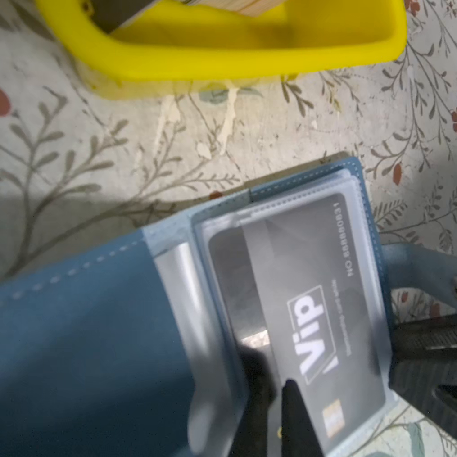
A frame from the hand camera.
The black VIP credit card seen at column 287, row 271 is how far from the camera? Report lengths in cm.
The black VIP credit card seen at column 287, row 271 lies at roughly 9.6 cm from the camera.
